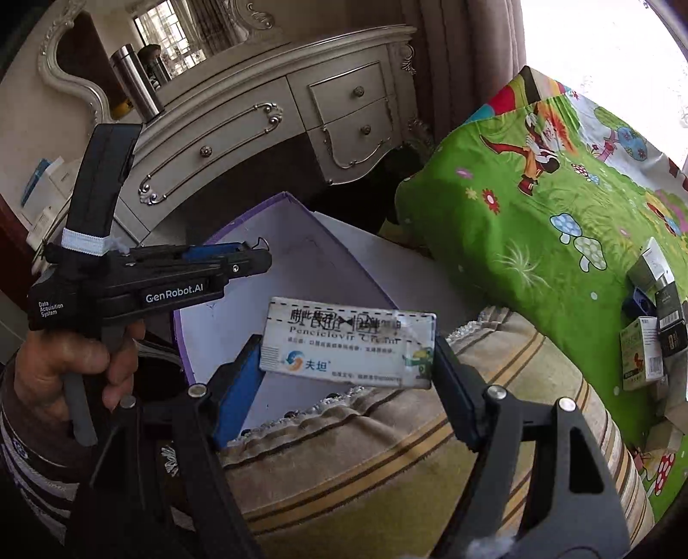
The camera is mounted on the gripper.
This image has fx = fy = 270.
distance between pixel (348, 280) and the white cream box seen at (351, 340) (millimetres): 306
3D distance between pixel (317, 103) and pixel (455, 56) (millimetres): 371
nearest to cam (the white cream box seen at (351, 340)|pixel (263, 258)): white cream box seen at (351, 340)
pixel (317, 103) range from camera (millimetres): 505
more distant: pixel (345, 69) or pixel (348, 280): pixel (345, 69)
depth order pixel (451, 456) vs pixel (536, 88) - farther: pixel (536, 88)
